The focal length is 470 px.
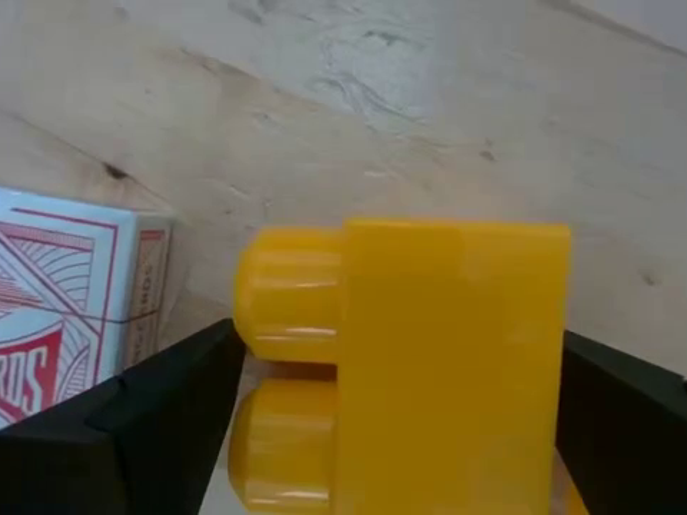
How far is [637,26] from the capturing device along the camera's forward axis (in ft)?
0.346

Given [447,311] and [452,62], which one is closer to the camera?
[447,311]

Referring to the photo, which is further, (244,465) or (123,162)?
(123,162)

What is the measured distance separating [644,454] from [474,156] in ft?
0.220

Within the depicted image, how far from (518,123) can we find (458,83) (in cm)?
1.7

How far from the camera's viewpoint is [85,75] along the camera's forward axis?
107 mm

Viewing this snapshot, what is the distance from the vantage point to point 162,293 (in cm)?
11.0

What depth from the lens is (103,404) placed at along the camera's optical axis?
65 mm

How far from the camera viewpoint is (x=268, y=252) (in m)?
0.088

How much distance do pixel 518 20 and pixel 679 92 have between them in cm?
4.0

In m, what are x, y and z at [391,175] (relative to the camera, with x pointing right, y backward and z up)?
(0.011, -0.108, 0.019)

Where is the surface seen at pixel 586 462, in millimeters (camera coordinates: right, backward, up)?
(44, -84, -37)

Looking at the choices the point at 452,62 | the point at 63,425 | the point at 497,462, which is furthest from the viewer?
the point at 452,62

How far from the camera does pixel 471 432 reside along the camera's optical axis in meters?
0.079

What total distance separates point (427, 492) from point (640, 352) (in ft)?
0.219

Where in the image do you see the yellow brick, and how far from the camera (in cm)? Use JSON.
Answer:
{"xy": [421, 358], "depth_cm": 7.9}

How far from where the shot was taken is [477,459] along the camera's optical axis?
0.079 m

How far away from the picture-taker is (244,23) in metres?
0.106
